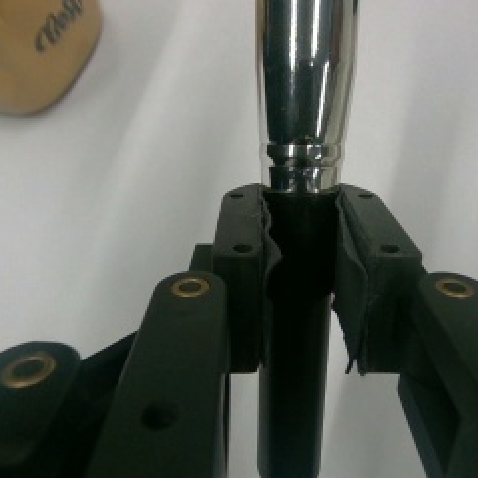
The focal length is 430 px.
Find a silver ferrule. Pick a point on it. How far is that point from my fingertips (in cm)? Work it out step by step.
Where the fingertips would meet: at (305, 246), depth ≈ 11.2 cm
Silver ferrule: at (305, 30), depth ≈ 8.3 cm
Ahead = object depth − fingertip depth = 8.3 − 11.2 = -2.9 cm
Right of the fingertips ≈ -0.2 cm
Down from the fingertips ≈ -4.2 cm
Total distance = √(ahead² + right² + down²) = √((-2.9)² + (-0.2)² + (-4.2)²) = 5.1 cm
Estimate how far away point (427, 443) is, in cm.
6.9
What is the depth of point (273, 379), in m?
0.101
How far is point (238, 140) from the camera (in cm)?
20.3
